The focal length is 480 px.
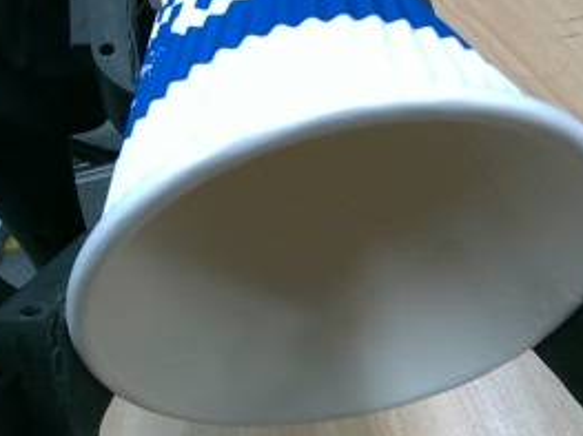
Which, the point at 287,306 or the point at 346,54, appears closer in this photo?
the point at 346,54

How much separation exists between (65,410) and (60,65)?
28.9cm

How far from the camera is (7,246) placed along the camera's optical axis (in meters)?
1.194

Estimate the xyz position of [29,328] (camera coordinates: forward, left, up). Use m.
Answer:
(0.060, 0.033, -0.014)

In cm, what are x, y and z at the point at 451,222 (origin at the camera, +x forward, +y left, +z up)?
(8.2, -2.7, -0.1)

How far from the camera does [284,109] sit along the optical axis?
4.2 centimetres

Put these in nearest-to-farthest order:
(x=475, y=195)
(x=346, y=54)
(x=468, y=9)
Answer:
1. (x=346, y=54)
2. (x=475, y=195)
3. (x=468, y=9)

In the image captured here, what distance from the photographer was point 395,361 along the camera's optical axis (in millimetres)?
91

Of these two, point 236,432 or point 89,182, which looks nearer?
point 236,432

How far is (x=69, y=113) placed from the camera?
1.109ft

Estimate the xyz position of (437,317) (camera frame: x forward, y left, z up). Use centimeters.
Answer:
(8.8, -2.7, -1.8)

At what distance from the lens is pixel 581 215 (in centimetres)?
6.2

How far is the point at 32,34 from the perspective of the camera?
0.930 ft

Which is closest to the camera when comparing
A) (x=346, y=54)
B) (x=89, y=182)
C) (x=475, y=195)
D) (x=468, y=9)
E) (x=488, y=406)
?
(x=346, y=54)

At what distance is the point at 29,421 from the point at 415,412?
14.5 centimetres

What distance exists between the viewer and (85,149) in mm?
1329

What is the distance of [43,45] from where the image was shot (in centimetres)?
28.9

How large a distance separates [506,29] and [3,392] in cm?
37.5

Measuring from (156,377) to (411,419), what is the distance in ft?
0.420

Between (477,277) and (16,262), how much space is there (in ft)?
4.223

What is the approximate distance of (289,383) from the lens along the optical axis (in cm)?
9.0

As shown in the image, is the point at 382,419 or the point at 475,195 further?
the point at 382,419
